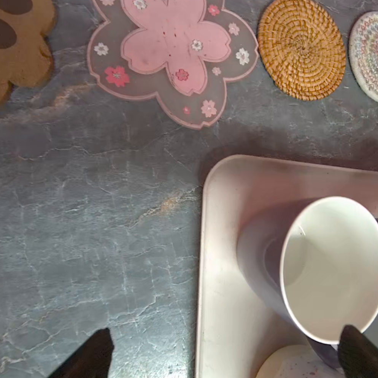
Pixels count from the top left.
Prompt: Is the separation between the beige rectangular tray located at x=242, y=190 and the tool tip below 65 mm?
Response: No

